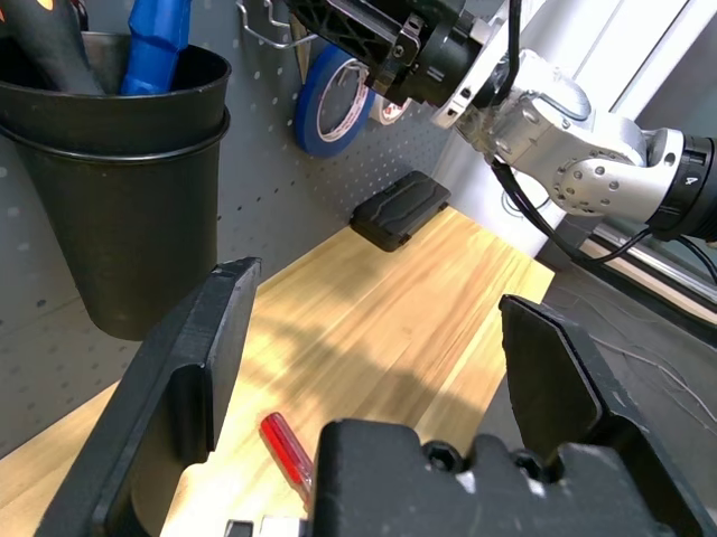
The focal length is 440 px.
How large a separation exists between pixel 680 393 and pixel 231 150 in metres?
1.738

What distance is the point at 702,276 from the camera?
5.978 feet

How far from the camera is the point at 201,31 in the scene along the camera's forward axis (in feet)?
0.857

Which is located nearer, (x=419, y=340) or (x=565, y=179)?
(x=565, y=179)

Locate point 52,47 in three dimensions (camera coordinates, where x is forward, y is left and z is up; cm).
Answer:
(16.2, 11.0, 8.1)

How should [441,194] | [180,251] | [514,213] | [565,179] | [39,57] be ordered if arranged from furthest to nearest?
[514,213], [441,194], [565,179], [180,251], [39,57]

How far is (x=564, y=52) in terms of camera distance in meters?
0.834

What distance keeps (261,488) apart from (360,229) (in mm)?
382

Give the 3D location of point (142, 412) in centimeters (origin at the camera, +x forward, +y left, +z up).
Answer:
(6.9, 3.3, -2.2)

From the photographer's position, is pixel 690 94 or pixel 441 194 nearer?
pixel 441 194

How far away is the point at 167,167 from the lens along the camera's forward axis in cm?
17.6

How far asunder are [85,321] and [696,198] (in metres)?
0.404

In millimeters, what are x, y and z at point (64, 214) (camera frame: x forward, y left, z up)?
(181, 118, 23)

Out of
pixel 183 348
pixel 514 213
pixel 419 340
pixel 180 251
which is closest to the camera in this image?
pixel 183 348

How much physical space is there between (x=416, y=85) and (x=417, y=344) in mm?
335

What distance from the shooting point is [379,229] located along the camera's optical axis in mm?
632

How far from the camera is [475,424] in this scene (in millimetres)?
459

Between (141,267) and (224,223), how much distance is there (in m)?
0.180

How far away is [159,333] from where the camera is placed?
84 millimetres

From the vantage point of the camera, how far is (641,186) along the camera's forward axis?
0.268 m

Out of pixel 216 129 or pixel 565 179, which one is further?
pixel 565 179

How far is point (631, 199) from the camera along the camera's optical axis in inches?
10.80

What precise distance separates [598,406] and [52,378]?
35.3cm
